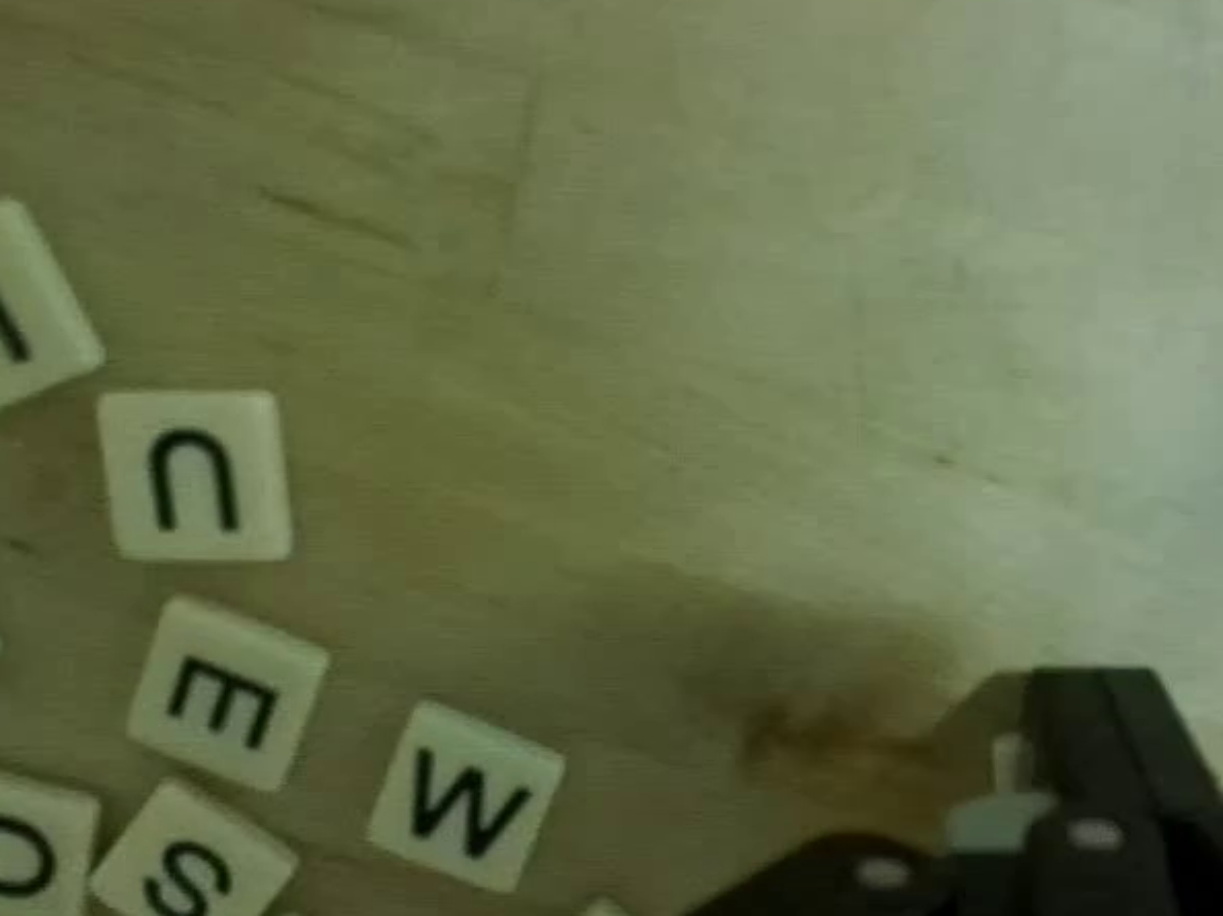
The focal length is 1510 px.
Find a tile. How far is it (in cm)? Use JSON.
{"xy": [229, 686], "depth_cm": 17.3}
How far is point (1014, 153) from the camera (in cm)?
15.5
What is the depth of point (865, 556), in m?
0.170
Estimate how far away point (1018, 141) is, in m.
0.155
